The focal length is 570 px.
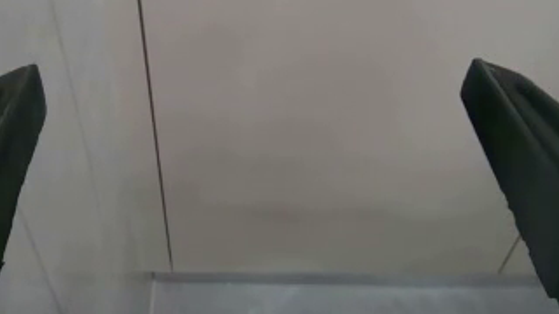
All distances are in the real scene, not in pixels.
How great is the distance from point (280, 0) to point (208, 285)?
1.404 feet

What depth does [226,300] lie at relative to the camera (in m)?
0.747

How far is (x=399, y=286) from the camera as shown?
2.616ft

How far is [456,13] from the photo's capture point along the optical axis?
19.00 inches

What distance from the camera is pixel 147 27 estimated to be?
473 millimetres

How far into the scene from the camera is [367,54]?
0.509 meters

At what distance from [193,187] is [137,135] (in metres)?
0.095

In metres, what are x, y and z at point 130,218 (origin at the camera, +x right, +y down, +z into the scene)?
(-0.167, 0.069, 0.628)

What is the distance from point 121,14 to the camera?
1.519ft

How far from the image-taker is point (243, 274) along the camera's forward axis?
0.763 metres

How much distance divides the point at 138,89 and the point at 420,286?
0.481 meters

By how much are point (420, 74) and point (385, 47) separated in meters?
0.047

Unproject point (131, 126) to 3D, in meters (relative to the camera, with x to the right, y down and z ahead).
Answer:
(-0.147, -0.030, 0.557)

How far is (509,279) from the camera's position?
31.86 inches

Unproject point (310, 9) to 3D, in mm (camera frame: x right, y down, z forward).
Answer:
(25, -122, 471)

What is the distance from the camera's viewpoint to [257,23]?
1.567 feet
